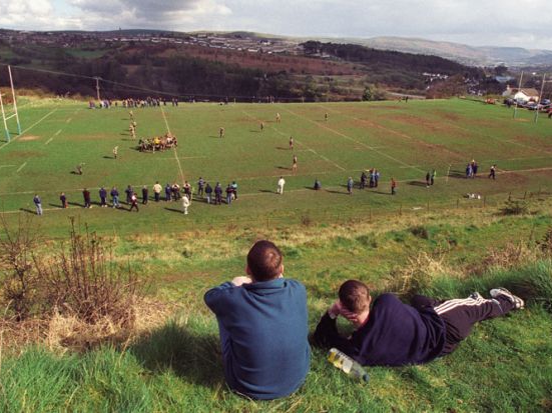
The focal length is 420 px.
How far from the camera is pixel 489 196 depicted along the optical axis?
26827 mm

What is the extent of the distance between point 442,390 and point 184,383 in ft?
8.53

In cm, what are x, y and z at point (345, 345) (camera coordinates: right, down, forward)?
(76, 153, 461)

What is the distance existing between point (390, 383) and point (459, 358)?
3.33ft

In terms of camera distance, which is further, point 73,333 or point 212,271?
point 212,271

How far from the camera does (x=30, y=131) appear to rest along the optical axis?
4118 cm

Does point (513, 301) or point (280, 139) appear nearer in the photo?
point (513, 301)

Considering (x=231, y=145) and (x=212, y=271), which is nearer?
(x=212, y=271)

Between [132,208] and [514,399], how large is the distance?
70.2ft

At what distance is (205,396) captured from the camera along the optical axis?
12.8 feet

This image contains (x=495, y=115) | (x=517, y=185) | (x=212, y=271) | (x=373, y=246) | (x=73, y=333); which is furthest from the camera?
(x=495, y=115)

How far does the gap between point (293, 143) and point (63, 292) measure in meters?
33.0

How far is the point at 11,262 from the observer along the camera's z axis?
6.93m

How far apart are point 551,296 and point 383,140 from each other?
36472mm

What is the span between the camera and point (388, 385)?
4.34 metres

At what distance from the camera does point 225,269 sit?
13924 mm

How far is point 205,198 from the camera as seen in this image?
24993mm

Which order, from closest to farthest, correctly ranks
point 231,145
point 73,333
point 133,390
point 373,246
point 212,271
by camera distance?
point 133,390 < point 73,333 < point 212,271 < point 373,246 < point 231,145

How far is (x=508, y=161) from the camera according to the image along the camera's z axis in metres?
35.2

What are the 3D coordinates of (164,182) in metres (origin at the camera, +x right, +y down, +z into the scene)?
(-7.28, -1.57, 27.12)

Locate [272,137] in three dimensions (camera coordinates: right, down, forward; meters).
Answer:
(-0.31, -6.81, 41.13)

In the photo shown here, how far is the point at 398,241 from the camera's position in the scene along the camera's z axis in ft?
55.9

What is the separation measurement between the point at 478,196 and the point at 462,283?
2190 centimetres
